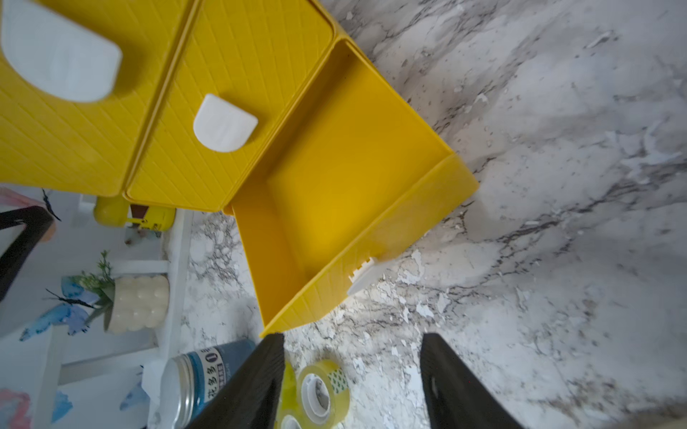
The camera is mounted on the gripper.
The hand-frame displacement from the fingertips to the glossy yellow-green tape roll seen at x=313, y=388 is 3.0 cm to the left, 14.9 cm down and 7.0 cm forward.
